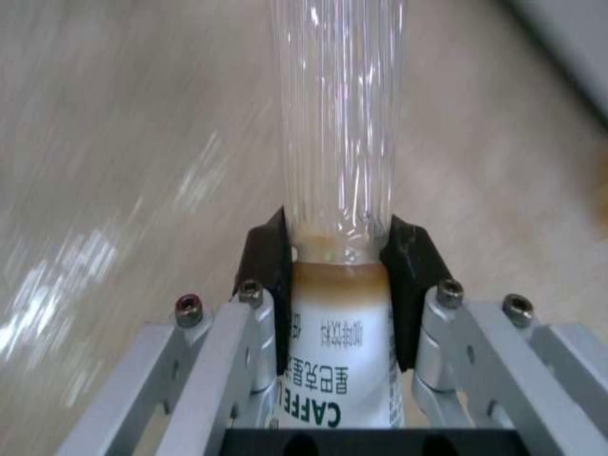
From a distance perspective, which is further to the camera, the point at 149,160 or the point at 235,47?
the point at 235,47

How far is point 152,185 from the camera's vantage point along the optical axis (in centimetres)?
30.1

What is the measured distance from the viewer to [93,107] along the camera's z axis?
0.994 feet

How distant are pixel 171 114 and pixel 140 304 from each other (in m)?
0.161

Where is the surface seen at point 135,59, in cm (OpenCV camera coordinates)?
(-18.6, -14.1, 34.1)

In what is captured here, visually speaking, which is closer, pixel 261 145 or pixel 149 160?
pixel 149 160

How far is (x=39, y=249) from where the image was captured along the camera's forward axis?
0.245m

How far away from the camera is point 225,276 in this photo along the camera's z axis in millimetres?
300

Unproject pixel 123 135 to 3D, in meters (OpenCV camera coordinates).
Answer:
(-0.179, -0.071, 0.307)

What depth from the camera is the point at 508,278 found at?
1.596 ft

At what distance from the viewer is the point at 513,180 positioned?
60.0 centimetres

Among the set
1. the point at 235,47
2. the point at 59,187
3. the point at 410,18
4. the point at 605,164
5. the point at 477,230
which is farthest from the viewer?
the point at 605,164

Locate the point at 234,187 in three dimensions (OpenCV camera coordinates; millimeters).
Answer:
(-76, -34, 337)

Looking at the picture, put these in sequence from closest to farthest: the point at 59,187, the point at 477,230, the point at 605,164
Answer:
the point at 59,187, the point at 477,230, the point at 605,164

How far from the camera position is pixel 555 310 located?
20.13 inches

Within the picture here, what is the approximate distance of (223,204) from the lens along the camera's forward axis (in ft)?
1.068

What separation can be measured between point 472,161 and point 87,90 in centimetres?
58.3

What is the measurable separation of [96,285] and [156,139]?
12.5cm

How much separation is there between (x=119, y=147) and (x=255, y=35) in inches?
8.90

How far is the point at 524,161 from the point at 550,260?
0.581 ft

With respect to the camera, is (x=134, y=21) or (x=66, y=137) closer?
(x=66, y=137)

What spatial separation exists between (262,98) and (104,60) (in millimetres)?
174

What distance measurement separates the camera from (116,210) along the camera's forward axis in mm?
279
